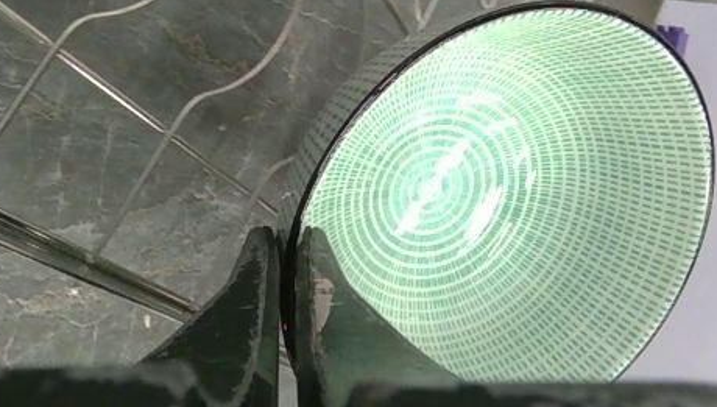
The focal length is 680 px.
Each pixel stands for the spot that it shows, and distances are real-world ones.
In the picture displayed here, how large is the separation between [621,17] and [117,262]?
6.58 inches

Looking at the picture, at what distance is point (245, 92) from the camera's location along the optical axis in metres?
0.246

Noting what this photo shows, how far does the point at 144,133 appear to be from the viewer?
0.215 m

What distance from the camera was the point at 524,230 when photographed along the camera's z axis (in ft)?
0.642

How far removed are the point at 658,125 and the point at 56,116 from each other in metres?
0.161

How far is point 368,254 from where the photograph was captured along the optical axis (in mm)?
180

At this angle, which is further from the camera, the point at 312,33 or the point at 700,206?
the point at 312,33

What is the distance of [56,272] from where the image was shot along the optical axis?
0.203 meters

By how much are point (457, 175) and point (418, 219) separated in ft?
0.053

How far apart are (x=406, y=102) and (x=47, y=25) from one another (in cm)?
10.1

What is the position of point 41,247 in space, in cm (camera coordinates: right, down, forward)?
(-9.6, 1.3, 19.7)

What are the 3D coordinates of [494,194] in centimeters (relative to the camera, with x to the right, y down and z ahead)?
(3.8, -0.3, 19.4)

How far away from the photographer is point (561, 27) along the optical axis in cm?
14.5

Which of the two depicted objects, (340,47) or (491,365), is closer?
(491,365)

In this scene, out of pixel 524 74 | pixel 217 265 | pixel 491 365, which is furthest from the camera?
pixel 217 265

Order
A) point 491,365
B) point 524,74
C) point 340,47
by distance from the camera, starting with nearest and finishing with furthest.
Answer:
point 524,74 < point 491,365 < point 340,47

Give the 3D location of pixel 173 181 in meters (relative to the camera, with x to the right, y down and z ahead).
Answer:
(-0.065, -0.008, 0.231)

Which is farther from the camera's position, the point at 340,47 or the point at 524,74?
the point at 340,47

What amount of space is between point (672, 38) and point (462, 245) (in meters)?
0.505

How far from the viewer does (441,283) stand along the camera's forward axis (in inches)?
7.59

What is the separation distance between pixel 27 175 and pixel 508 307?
142 millimetres

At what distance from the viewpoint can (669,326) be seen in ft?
2.038

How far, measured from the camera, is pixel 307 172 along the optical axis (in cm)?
13.1
